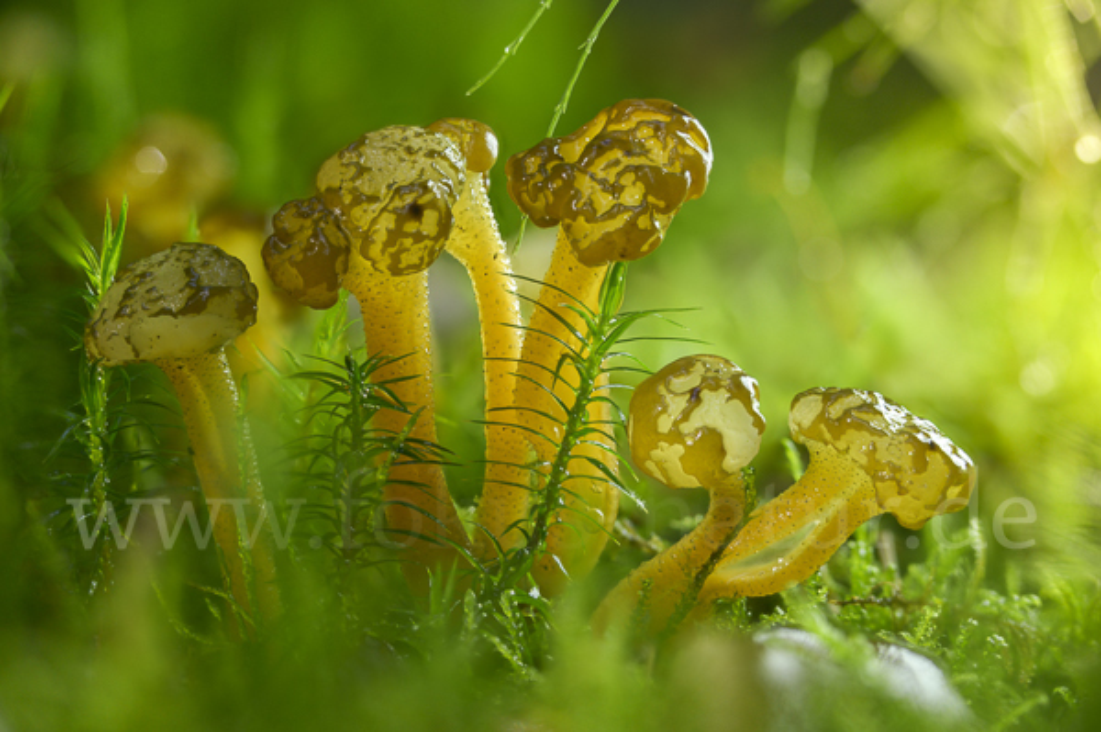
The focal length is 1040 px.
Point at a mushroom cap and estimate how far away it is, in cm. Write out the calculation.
Location: (615, 178)
Opposite edges: (525, 213), (709, 142)
Apparent size = √((709 - 525)² + (213 - 142)²) = 197 px
Real size ≈ 1.6 cm
Depth = focal length · real size / apparent size = 1040 · 1.6 / 197 = 8.4 cm
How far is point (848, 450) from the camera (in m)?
0.086
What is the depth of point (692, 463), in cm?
8.5
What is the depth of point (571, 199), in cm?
8.5
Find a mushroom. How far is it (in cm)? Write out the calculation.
Location: (593, 232)
Opposite edges: (542, 584), (630, 99)
Apparent size = √((630 - 542)² + (584 - 99)²) = 493 px
Real size ≈ 4.1 cm
Depth = focal length · real size / apparent size = 1040 · 4.1 / 493 = 8.6 cm
